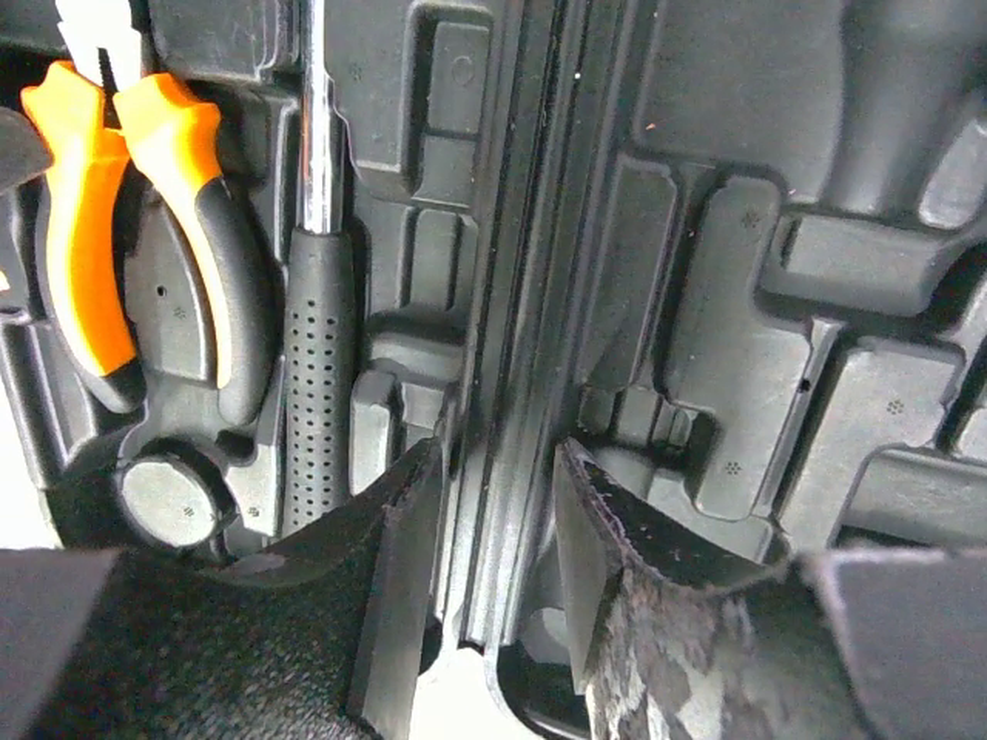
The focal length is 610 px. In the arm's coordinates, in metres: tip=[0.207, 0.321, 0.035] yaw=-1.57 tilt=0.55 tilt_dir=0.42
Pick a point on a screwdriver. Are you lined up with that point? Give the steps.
Screwdriver: pixel (320, 304)
Where the gripper would land: (498, 448)
Offset right in the picture ≈ -0.048 m
Offset up in the picture ≈ 0.033 m
Picture right, in the arm's axes = (cos(yaw), sin(yaw)) = (cos(-1.57), sin(-1.57)) = (0.001, -1.000)
Picture up, in the arm's axes = (-sin(yaw), cos(yaw)) = (1.000, 0.001)
Move = offset right × picture right + offset up × picture up = -0.048 × (0.001, -1.000) + 0.033 × (1.000, 0.001) = (0.033, 0.048) m
New position = tip + move = (0.207, 0.321) + (0.033, 0.048) = (0.240, 0.369) m
Length of the move = √(0.033² + 0.048²) = 0.058 m
Lined up (within 0.02 m)? 0.058 ≥ 0.02, so no
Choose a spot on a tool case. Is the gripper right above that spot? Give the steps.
Tool case: pixel (673, 235)
Where the gripper would land: (498, 448)
Offset right in the picture ≈ 0.037 m
Offset up in the picture ≈ 0.053 m
Picture right, in the arm's axes = (cos(yaw), sin(yaw)) = (cos(-1.57), sin(-1.57)) = (0.001, -1.000)
Picture up, in the arm's axes = (-sin(yaw), cos(yaw)) = (1.000, 0.001)
Move = offset right × picture right + offset up × picture up = 0.037 × (0.001, -1.000) + 0.053 × (1.000, 0.001) = (0.053, -0.037) m
New position = tip + move = (0.207, 0.321) + (0.053, -0.037) = (0.260, 0.284) m
Length of the move = √(0.053² + (-0.037)²) = 0.065 m
Lined up (within 0.02 m)? 0.065 ≥ 0.02, so no
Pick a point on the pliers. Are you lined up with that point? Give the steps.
Pliers: pixel (165, 131)
Where the gripper would land: (498, 448)
Offset right in the picture ≈ -0.076 m
Offset up in the picture ≈ 0.075 m
Picture right, in the arm's axes = (cos(yaw), sin(yaw)) = (cos(-1.57), sin(-1.57)) = (0.001, -1.000)
Picture up, in the arm's axes = (-sin(yaw), cos(yaw)) = (1.000, 0.001)
Move = offset right × picture right + offset up × picture up = -0.076 × (0.001, -1.000) + 0.075 × (1.000, 0.001) = (0.075, 0.076) m
New position = tip + move = (0.207, 0.321) + (0.075, 0.076) = (0.282, 0.397) m
Length of the move = √(0.075² + 0.076²) = 0.107 m
Lined up (within 0.02 m)? 0.107 ≥ 0.02, so no
